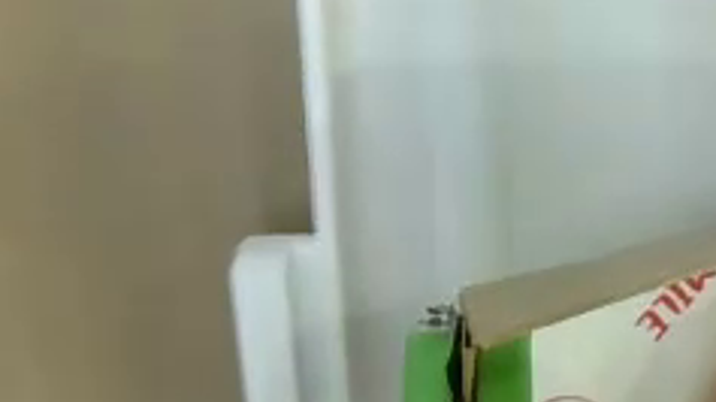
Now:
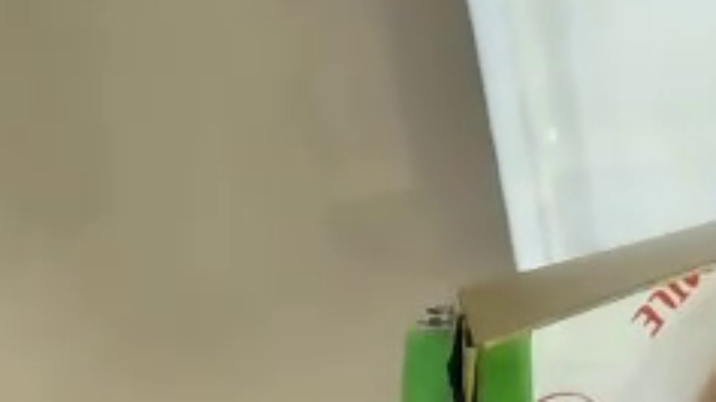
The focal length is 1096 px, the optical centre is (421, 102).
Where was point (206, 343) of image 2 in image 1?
out of view
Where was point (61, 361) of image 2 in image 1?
out of view
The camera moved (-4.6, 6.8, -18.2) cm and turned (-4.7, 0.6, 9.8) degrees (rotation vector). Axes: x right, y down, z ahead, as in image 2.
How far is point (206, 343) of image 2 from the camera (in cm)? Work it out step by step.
In image 1: out of view, so can't triangulate
Depth ~ 45.5 cm
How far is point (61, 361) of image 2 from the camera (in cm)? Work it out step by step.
In image 1: out of view, so can't triangulate
Depth ~ 45.6 cm
